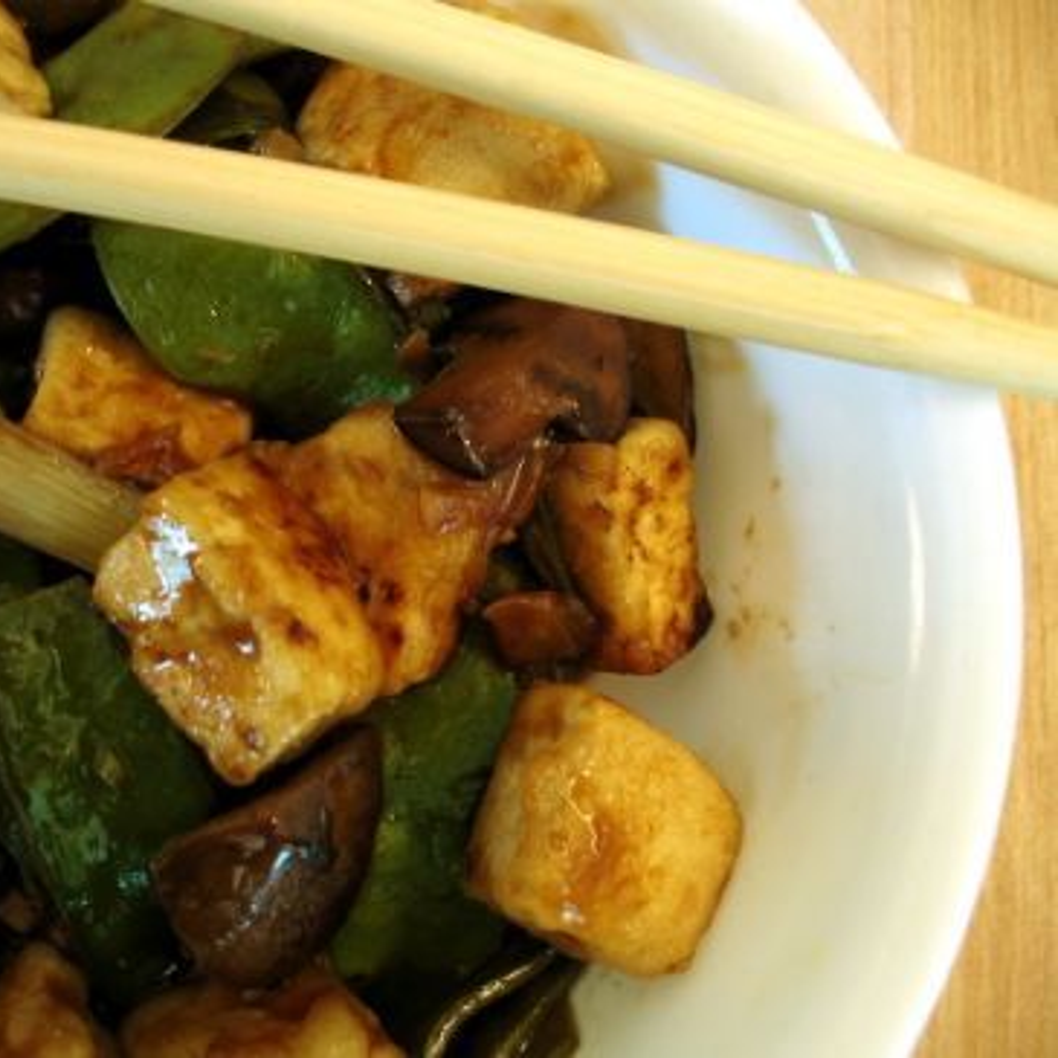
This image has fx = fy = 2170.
At its longest, the sliced mushroom at column 276, row 868 measures roughly 28 mm.
The real-world width of the browned tofu at column 242, row 615 is close to 23 mm.
The browned tofu at column 242, row 615 has a depth from the camera of 214 mm.
The distance from the camera to the dark green vegetable at column 82, row 778 is 219 mm.
Looking through the camera, the sliced mushroom at column 276, row 868 is about 211 mm away.
